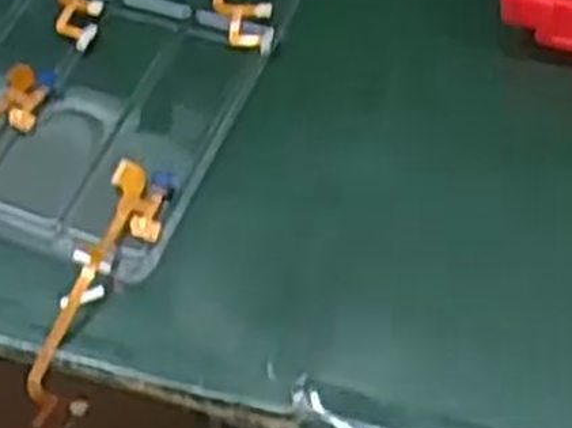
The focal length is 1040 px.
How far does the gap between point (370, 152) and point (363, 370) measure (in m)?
0.098

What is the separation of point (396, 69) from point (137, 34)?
126 millimetres

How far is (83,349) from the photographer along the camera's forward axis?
40.4 cm

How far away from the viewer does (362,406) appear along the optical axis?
1.270 feet

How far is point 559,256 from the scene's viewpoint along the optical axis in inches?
16.36

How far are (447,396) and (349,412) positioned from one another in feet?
0.118

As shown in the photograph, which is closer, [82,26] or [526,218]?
[526,218]

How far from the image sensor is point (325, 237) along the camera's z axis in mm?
421

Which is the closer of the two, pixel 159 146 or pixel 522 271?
pixel 522 271

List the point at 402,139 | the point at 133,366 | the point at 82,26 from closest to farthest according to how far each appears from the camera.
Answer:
the point at 133,366, the point at 402,139, the point at 82,26

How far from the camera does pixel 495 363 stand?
0.391 m

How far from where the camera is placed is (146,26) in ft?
1.620

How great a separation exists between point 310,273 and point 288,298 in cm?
1.3

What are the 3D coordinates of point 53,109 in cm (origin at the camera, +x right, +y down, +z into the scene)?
(-10.7, -4.8, 47.1)

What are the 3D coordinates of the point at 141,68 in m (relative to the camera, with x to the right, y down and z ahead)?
(-0.068, -0.068, 0.483)

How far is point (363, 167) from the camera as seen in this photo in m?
0.438

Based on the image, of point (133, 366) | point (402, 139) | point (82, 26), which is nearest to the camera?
point (133, 366)

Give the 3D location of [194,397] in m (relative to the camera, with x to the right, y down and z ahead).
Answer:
(-0.034, 0.069, 0.394)

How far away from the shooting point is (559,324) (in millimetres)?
399

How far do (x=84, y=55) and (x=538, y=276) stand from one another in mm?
232

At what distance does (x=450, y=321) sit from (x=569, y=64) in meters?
0.139

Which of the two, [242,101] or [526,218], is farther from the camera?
[242,101]

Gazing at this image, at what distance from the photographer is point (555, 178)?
1.419 feet
